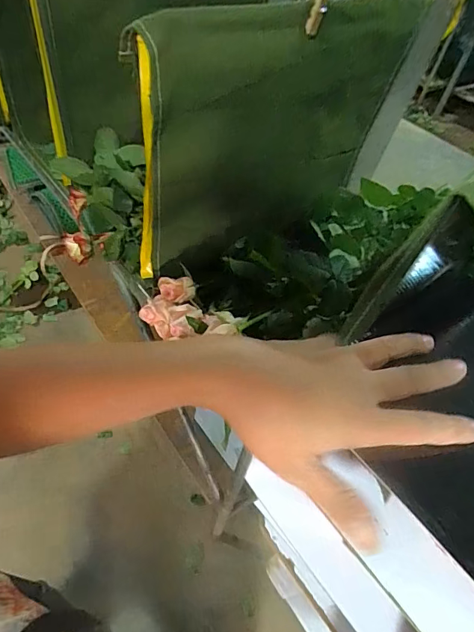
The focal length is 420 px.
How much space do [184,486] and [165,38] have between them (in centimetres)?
114.4

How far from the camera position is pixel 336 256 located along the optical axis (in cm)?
60.3

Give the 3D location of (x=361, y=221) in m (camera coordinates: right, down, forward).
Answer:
(0.207, -0.157, 0.711)

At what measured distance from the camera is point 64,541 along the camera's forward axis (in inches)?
44.29

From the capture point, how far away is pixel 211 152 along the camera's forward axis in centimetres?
49.6

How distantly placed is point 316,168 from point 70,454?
1061mm

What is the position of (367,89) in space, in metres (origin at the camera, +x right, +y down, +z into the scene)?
(0.182, -0.316, 0.596)

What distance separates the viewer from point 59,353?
0.249 metres

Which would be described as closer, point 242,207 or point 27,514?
point 242,207

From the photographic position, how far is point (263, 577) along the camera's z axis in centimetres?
112.3

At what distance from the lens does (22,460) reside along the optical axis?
3.965ft

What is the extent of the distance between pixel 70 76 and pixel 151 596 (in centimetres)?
120.7

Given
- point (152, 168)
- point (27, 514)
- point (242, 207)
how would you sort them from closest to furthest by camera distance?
1. point (152, 168)
2. point (242, 207)
3. point (27, 514)

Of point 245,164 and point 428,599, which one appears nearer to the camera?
point 428,599

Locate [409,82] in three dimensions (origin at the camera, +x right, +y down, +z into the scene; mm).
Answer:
(266, -360, 661)

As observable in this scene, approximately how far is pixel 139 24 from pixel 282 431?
13.88 inches

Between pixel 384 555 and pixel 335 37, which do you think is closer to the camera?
pixel 384 555

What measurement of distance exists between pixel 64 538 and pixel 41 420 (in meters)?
1.094

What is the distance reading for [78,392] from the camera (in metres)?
0.238

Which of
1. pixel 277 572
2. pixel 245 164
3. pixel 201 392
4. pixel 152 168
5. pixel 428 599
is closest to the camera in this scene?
pixel 201 392

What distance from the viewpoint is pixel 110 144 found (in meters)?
0.756

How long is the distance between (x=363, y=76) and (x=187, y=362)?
1.719ft

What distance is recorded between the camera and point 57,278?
1.615 m
